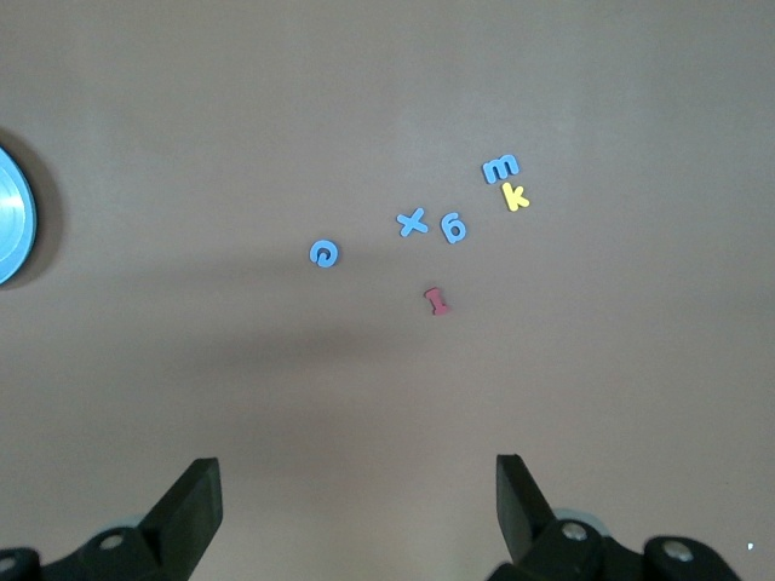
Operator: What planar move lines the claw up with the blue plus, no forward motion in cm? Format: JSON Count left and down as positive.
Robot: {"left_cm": -3.7, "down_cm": -9.5}
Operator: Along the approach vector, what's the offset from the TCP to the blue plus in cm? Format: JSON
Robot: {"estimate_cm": 39.0}
